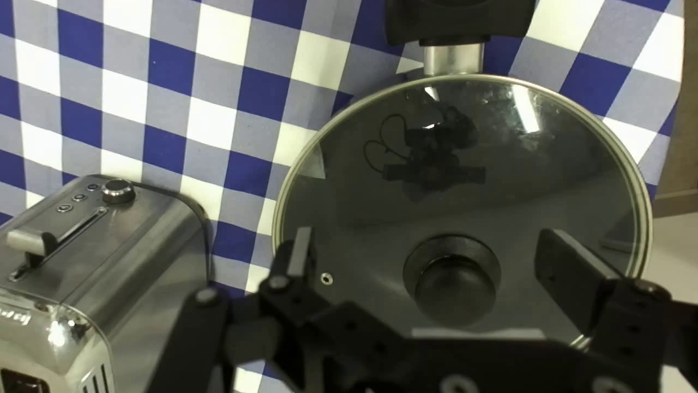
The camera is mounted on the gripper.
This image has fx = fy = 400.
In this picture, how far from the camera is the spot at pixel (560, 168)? 245 mm
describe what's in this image A wrist camera view looks down on a pan with a glass lid and a silver toaster on a blue and white checkered cloth, with dark gripper fingers at the bottom.
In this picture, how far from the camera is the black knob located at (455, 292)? 227 mm
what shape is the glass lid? The lid is round.
